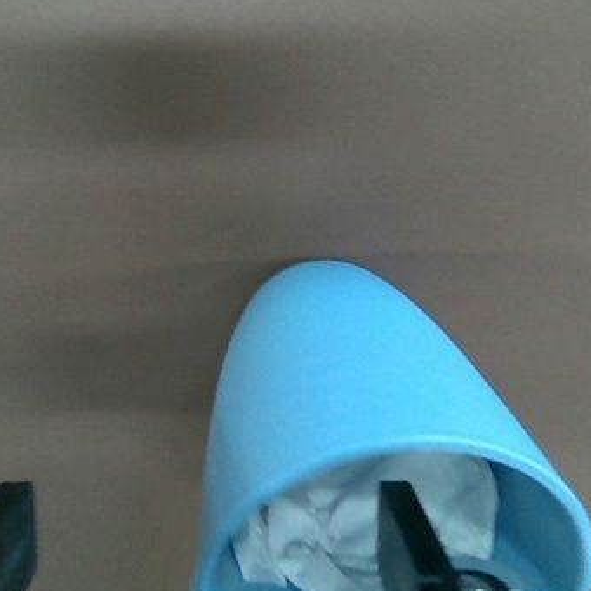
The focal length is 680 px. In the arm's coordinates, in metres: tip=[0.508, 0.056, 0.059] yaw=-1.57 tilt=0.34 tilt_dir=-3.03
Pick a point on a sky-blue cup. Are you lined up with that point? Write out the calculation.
Sky-blue cup: pixel (341, 372)
Spot straight below the gripper: (206, 503)
Offset right in the image ~ 0.031 m
Offset up in the image ~ 0.041 m
Image right, in the arm's axes = (cos(yaw), sin(yaw)) = (cos(-1.57), sin(-1.57)) = (0.001, -1.000)
Image up, in the arm's axes = (-sin(yaw), cos(yaw)) = (1.000, 0.001)
Move = offset right * image right + offset up * image up = 0.031 * (0.001, -1.000) + 0.041 * (1.000, 0.001) = (0.041, -0.031) m
Goal = tip + move = (0.508, 0.056) + (0.041, -0.031) = (0.549, 0.025) m
Length of the move = sqrt(0.041**2 + (-0.031)**2) = 0.051 m
Lined up (within 0.02 m)? 0.051 >= 0.02, so no
